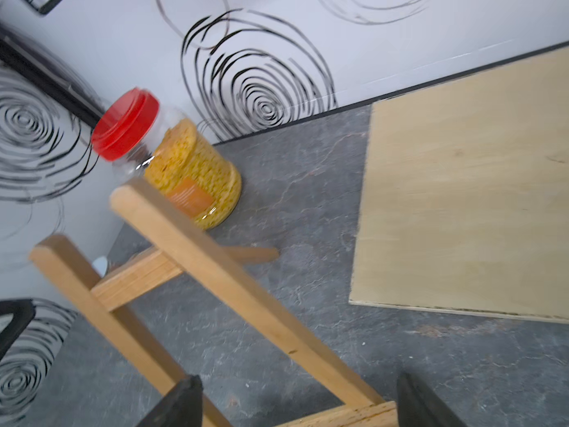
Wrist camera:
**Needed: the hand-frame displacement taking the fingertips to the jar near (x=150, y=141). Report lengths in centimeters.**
20.8 cm to the left; 2.1 cm up; 32.3 cm forward.

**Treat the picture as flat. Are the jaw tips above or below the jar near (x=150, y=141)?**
Below.

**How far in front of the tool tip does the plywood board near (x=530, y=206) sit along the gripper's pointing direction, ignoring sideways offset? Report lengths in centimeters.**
18.5 cm.

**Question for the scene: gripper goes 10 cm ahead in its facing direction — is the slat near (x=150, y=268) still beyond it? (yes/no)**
No.

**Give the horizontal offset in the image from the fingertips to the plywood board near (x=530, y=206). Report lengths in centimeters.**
21.9 cm to the right.

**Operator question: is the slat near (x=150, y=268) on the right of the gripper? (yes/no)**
No.

